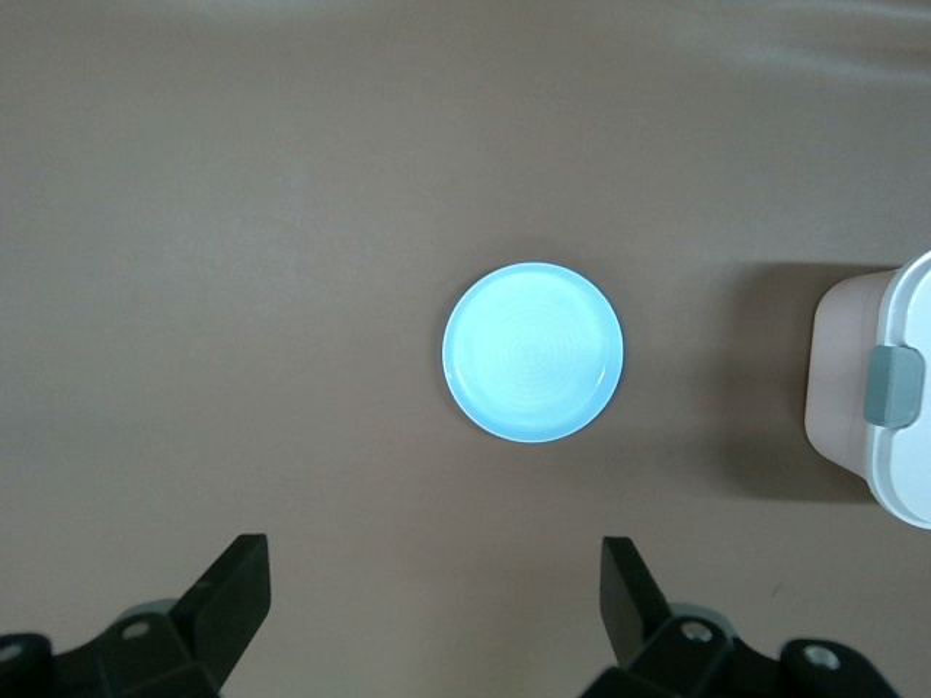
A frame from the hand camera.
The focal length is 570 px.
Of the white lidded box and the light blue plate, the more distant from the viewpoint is the light blue plate.
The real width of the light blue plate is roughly 19 cm.
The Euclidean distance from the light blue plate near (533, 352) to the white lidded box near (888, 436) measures 32 cm.
